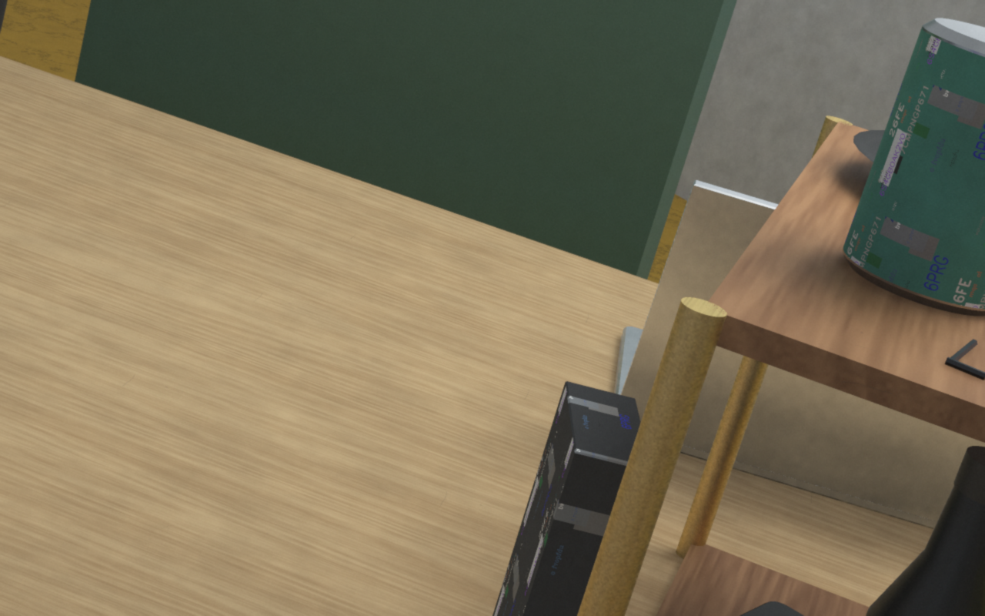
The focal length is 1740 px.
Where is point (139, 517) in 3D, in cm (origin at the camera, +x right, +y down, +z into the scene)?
(-21.0, 12.5, 103.8)

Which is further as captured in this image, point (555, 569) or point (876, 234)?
point (555, 569)

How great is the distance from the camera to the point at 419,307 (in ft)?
4.988

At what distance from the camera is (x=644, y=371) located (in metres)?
1.336

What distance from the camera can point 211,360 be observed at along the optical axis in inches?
50.66

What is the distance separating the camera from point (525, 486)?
4.039 ft

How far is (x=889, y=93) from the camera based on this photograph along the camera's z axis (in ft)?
15.561

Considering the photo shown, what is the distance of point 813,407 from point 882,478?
3.27 inches

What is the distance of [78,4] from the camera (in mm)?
5554

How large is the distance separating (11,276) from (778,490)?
2.009 feet

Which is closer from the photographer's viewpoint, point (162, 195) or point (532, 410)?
point (532, 410)

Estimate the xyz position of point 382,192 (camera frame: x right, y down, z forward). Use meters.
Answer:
(-0.116, -0.121, 1.825)

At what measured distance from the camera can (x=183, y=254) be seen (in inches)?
58.39

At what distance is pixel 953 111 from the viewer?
0.706m

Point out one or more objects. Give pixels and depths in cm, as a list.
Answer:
- hex key (962,366): 65.4 cm

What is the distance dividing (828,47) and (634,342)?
3533 mm

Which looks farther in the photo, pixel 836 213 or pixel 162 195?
pixel 162 195

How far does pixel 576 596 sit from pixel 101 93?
3.909 ft
